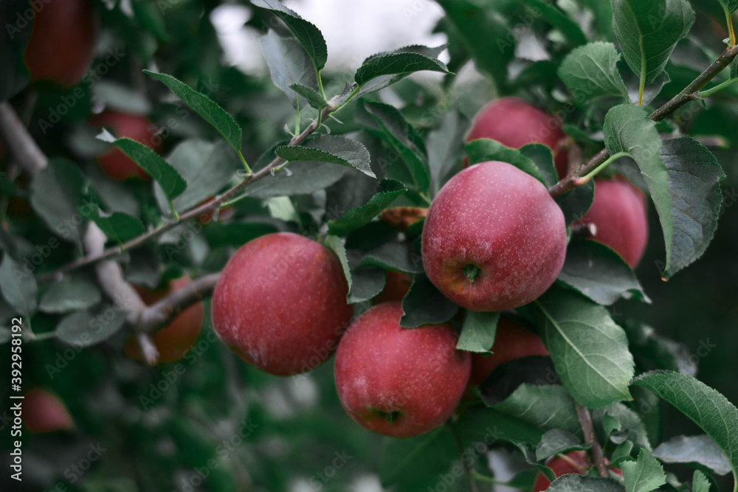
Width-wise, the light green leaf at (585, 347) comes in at 0.041m.
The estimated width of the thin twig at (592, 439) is 0.006m.
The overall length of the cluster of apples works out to 0.233m.
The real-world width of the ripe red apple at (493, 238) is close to 0.078m.
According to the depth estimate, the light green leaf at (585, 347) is 0.445m from the camera.
